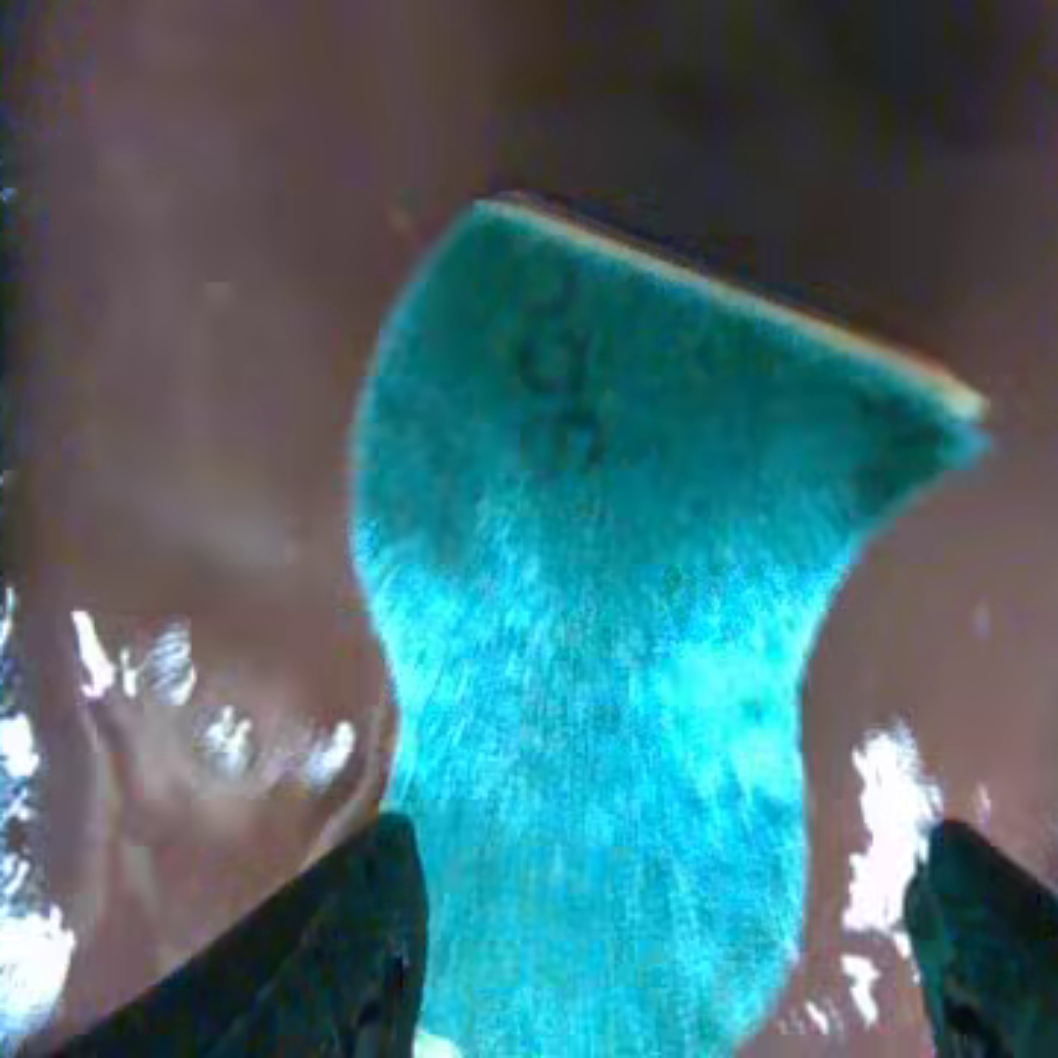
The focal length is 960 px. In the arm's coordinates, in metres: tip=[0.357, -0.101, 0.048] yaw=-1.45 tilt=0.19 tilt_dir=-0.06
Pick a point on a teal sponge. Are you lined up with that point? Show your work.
Teal sponge: pixel (603, 677)
Spot straight below the gripper: (653, 711)
Offset right in the picture ≈ -0.007 m
Offset up in the picture ≈ 0.005 m
Picture right, in the arm's axes = (cos(yaw), sin(yaw)) = (cos(-1.45), sin(-1.45)) = (0.121, -0.993)
Picture up, in the arm's axes = (-sin(yaw), cos(yaw)) = (0.993, 0.121)
Move = offset right × picture right + offset up × picture up = -0.007 × (0.121, -0.993) + 0.005 × (0.993, 0.121) = (0.004, 0.008) m
Goal = tip + move = (0.357, -0.101) + (0.004, 0.008) = (0.361, -0.093) m
Length of the move = √(0.004² + 0.008²) = 0.009 m
Lined up (within 0.02 m)? 0.009 < 0.02, so yes
